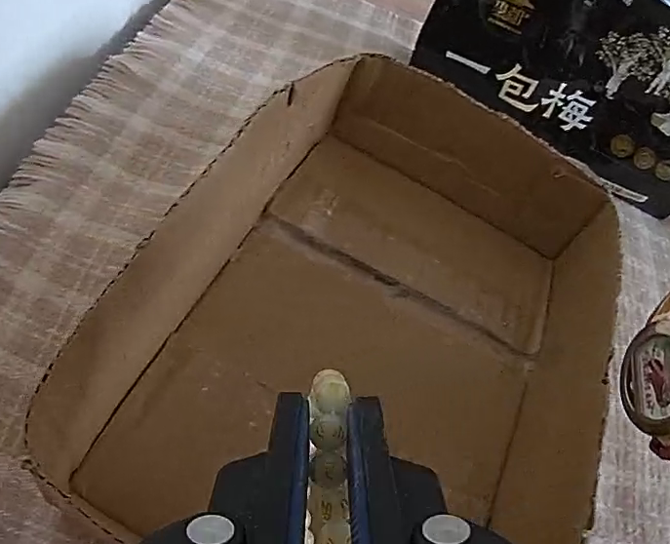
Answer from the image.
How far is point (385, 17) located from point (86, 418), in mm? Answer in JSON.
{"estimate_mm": 413}

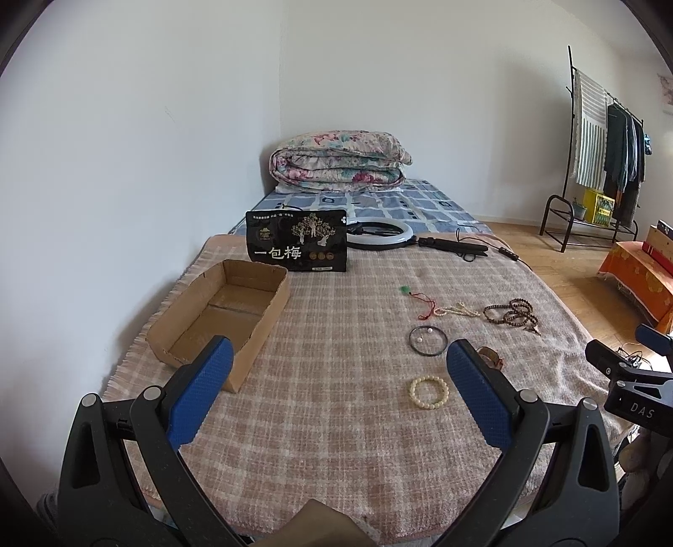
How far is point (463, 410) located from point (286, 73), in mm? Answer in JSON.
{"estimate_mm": 1950}

